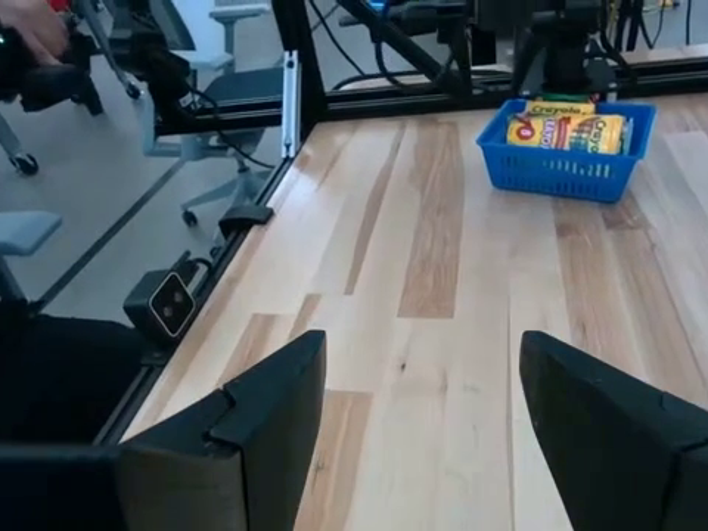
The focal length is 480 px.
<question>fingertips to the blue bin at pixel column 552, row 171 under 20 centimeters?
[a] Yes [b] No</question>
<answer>b</answer>
